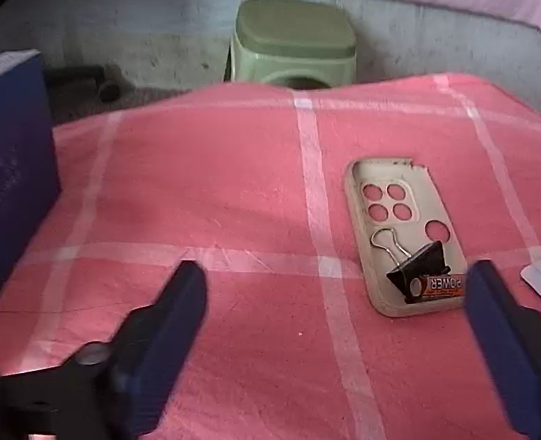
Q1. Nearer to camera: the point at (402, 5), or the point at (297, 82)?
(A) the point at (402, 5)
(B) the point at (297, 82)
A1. B

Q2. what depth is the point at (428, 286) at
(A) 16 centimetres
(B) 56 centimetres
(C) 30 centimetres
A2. A

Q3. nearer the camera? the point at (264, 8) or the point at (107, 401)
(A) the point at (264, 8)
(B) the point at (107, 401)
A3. B

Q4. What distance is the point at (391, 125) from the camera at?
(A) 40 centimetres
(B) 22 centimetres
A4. B

